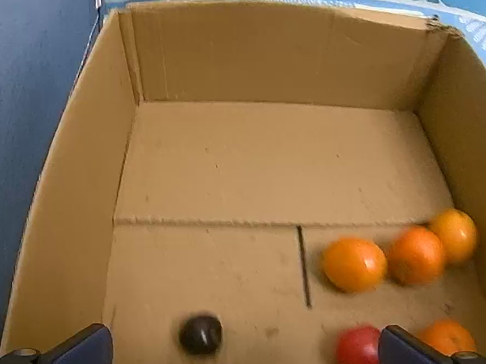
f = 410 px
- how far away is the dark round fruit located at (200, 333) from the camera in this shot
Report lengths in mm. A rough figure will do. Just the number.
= 224
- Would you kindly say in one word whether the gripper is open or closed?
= Open
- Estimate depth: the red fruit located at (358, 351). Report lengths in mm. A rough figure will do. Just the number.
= 217
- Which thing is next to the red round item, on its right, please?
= An orange round fruit
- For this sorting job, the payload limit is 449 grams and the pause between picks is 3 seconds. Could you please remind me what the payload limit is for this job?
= The payload limit is 449 grams.
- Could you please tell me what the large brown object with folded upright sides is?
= It is an open cardboard box.
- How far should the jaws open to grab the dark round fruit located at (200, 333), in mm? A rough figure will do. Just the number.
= 26
